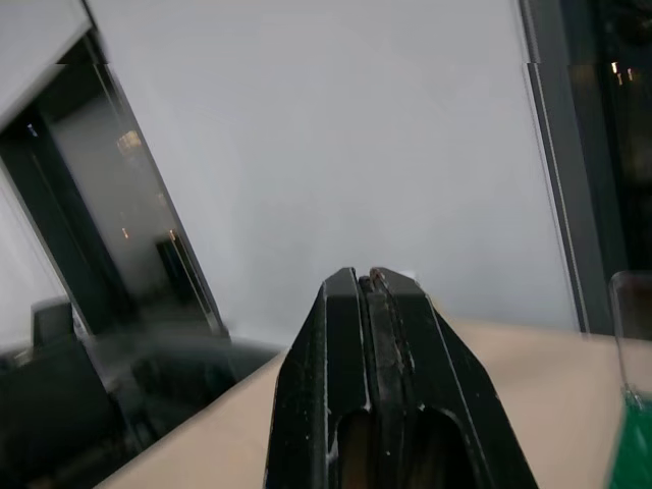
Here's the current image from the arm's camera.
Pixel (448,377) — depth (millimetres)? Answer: Depth: 62 millimetres.
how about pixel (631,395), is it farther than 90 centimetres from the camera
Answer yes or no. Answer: no
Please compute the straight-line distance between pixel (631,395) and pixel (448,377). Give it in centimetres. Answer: Roughly 45.3 centimetres in a straight line.
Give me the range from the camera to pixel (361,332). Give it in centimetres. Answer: It's 6.9 centimetres away.
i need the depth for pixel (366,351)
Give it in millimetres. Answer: It's about 67 millimetres away.
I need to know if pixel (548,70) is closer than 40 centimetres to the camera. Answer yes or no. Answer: no
